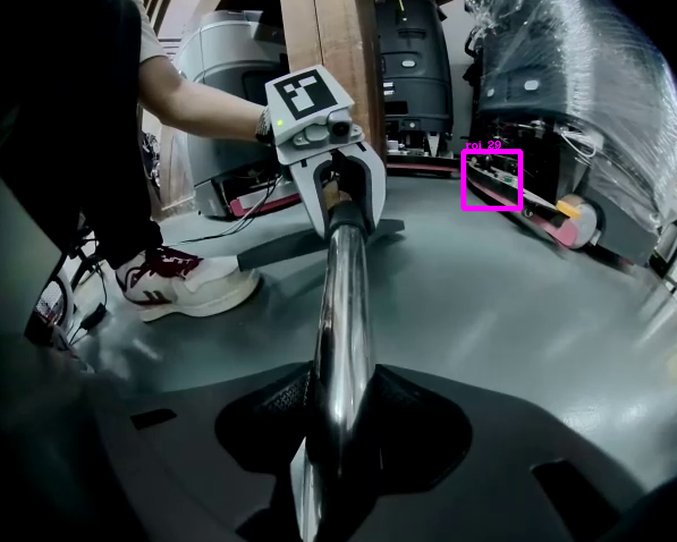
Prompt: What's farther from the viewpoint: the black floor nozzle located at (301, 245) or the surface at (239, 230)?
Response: the surface at (239, 230)

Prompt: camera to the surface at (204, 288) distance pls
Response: about 199 millimeters

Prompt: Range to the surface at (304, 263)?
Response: about 286 millimeters

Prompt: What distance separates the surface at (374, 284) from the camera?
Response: about 230 millimeters

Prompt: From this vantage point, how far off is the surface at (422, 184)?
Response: about 621 millimeters

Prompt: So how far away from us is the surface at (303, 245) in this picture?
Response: about 206 millimeters

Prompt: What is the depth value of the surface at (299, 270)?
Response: about 273 millimeters

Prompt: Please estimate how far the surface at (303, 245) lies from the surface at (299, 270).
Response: about 76 millimeters

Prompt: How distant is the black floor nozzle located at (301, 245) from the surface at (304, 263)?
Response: about 83 millimeters

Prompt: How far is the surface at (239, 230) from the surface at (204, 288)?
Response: about 314 millimeters

